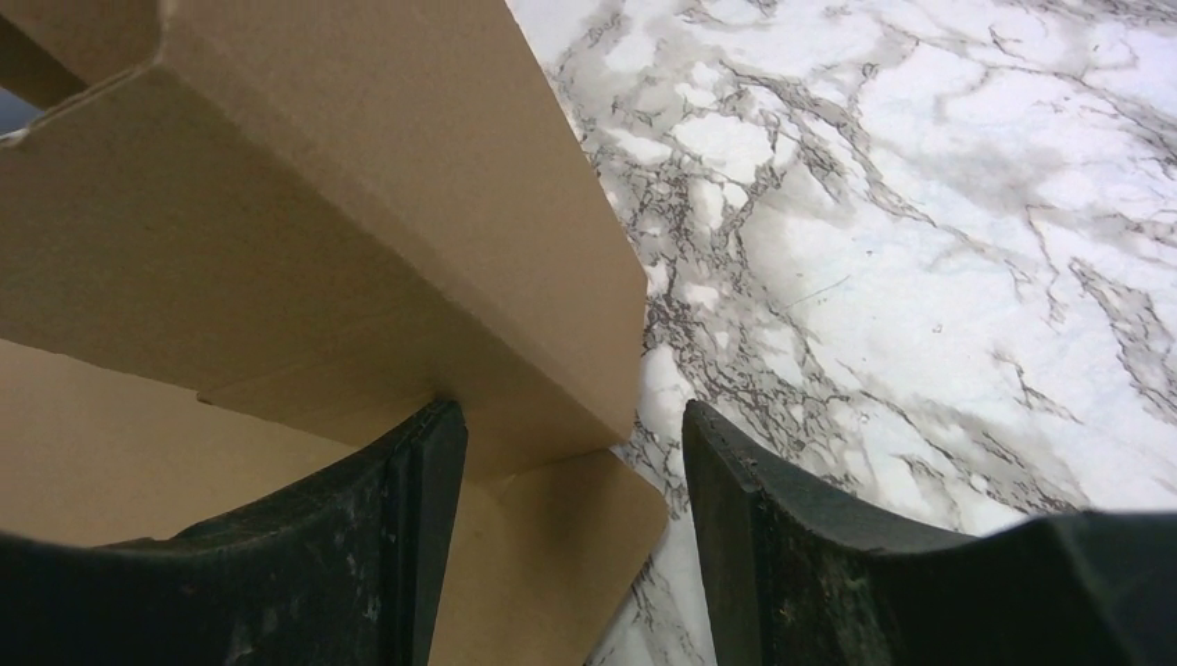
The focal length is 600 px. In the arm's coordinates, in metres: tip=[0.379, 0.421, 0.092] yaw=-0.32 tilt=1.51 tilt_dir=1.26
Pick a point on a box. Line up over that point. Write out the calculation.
Box: at (278, 208)
Going straight down, the gripper lands at: (602, 512)
Gap right in the image ≈ -0.026 m
Gap up in the image ≈ -0.014 m (measured in the arm's xy plane; from this camera angle, the point appears above the landing spot)
Image right, in the arm's axes = (cos(yaw), sin(yaw)) = (cos(-0.32), sin(-0.32)) = (0.949, -0.315)
Image up, in the arm's axes = (-sin(yaw), cos(yaw)) = (0.315, 0.949)
Move = gap right · image right + gap up · image up = -0.026 · (0.949, -0.315) + (-0.014) · (0.315, 0.949) = (-0.029, -0.005) m
Goal = tip + move = (0.379, 0.421) + (-0.029, -0.005) = (0.350, 0.416) m
Distance to move = √((-0.029)² + (-0.005)²) = 0.029 m
Lined up before moving (within 0.02 m)? 0.029 ≥ 0.02, so no
